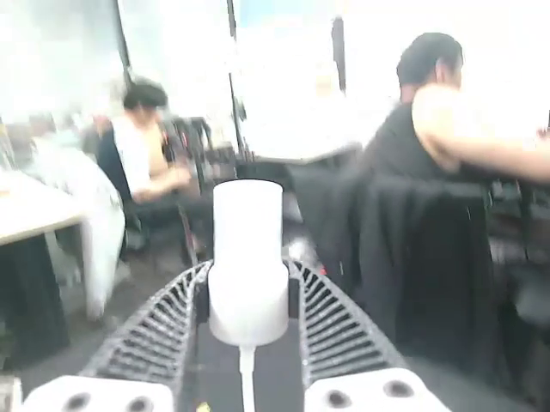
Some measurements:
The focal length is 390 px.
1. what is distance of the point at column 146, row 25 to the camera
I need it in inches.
113.3 inches
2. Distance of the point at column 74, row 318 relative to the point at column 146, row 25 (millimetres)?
2171 millimetres
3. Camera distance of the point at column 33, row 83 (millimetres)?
2404 millimetres
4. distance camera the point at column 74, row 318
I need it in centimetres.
165.2 centimetres
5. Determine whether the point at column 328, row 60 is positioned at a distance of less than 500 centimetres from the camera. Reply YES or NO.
YES
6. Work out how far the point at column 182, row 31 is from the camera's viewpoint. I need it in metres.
2.914 metres
